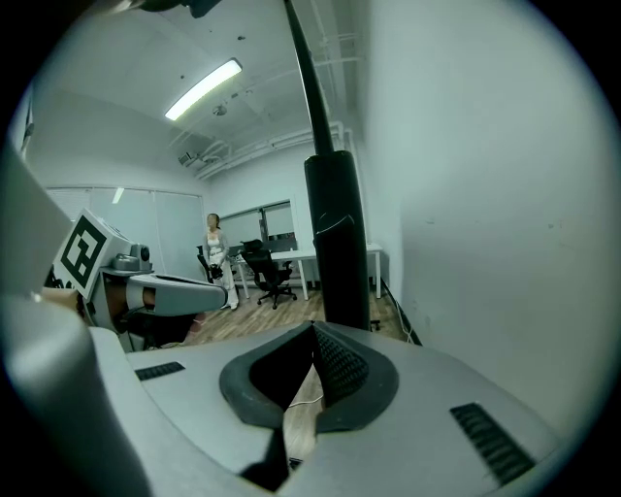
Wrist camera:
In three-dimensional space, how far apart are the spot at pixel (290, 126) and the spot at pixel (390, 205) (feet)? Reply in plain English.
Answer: roughly 9.2 ft
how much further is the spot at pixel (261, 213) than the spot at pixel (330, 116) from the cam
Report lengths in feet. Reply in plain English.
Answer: Estimated 3.1 ft.
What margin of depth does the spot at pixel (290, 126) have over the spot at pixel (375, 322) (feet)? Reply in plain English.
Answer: Roughly 4.2 ft farther from the camera.
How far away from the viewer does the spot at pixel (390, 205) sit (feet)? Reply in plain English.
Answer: I'd estimate 5.2 ft.
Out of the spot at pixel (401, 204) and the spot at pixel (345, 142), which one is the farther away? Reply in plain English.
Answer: The farther one is the spot at pixel (345, 142).
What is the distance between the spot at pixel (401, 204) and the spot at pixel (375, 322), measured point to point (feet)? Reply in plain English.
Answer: About 4.1 ft.
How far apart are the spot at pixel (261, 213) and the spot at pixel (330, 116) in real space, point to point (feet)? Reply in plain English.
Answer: They're about 7.9 ft apart.
